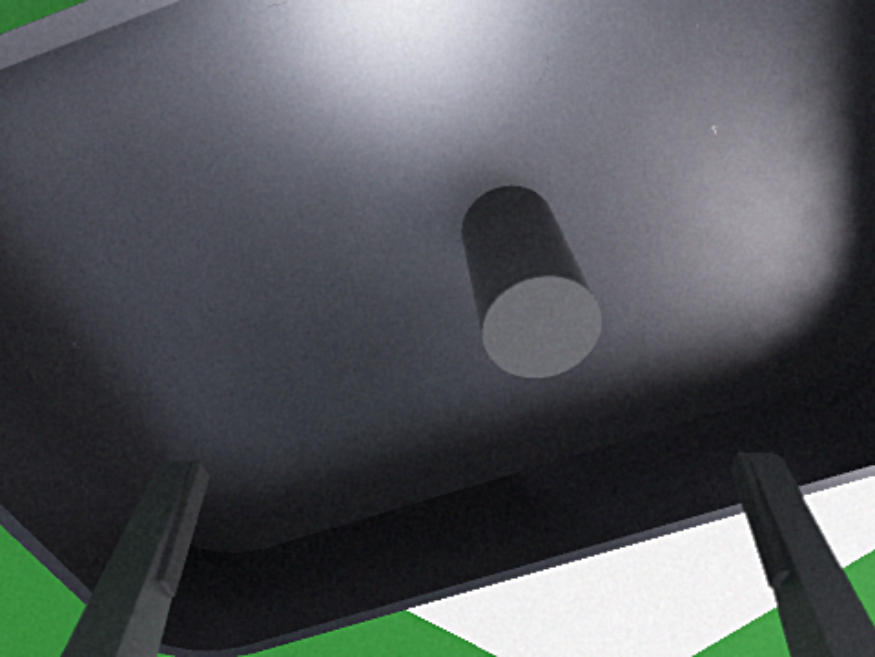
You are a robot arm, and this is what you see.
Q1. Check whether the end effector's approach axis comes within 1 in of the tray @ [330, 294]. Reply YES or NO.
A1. NO

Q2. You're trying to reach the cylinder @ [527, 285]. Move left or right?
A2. Going by the photo, right.

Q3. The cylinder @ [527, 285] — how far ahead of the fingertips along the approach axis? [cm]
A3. Still 3.8 cm.

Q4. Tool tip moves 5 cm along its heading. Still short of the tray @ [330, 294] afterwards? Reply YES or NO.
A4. YES

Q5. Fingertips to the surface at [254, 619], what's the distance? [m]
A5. Something like 0.150 m.

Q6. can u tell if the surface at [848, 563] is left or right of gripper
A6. Going by the photo, right.

